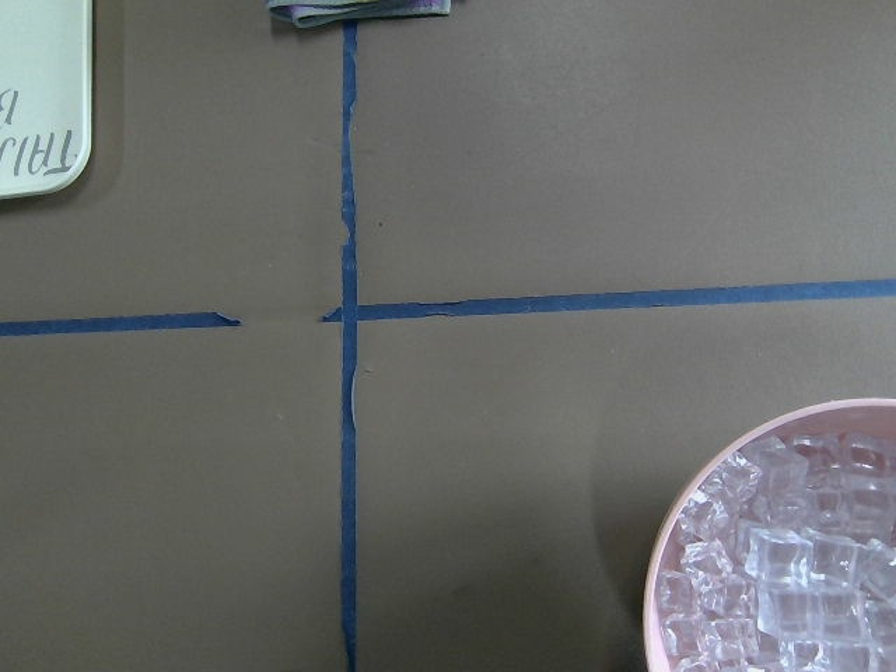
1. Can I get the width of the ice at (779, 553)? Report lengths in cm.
The ice at (779, 553) is roughly 2.8 cm across.
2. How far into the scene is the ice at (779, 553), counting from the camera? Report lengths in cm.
In this image, the depth of the ice at (779, 553) is roughly 32.1 cm.
